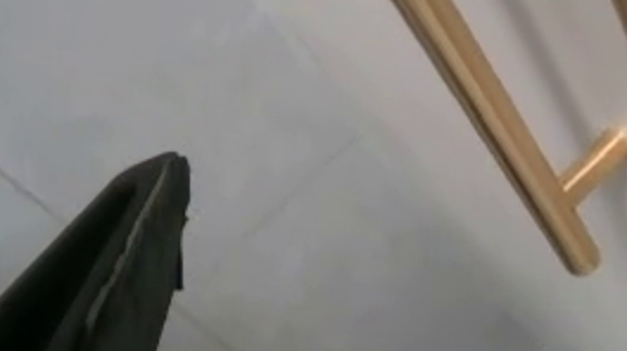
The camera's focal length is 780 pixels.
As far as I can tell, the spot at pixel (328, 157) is 24 in from the camera.
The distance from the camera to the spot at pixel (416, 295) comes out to 27 in.
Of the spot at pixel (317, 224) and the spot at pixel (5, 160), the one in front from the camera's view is the spot at pixel (5, 160).
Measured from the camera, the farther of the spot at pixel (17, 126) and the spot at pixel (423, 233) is the spot at pixel (423, 233).
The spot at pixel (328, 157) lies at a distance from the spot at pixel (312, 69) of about 3 in.
